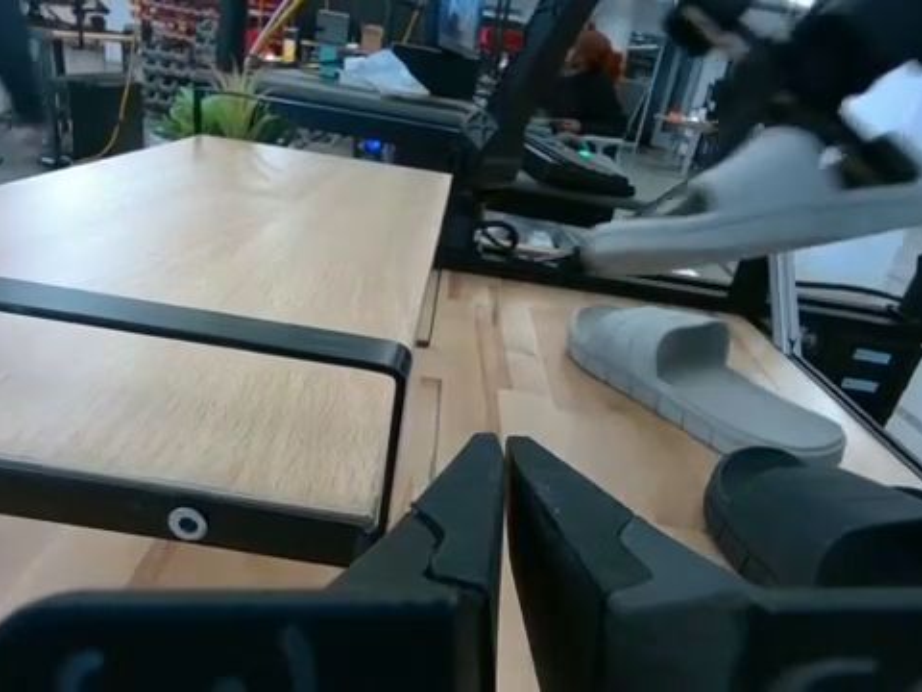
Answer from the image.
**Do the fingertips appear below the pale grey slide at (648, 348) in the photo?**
Yes.

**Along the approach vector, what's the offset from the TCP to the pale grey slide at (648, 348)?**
32.8 centimeters.

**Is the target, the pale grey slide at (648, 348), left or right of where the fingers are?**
Right.

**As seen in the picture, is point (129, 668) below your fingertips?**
Yes.

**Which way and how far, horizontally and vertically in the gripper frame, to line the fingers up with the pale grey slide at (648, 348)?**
13.4 centimeters right; 9.6 centimeters down.

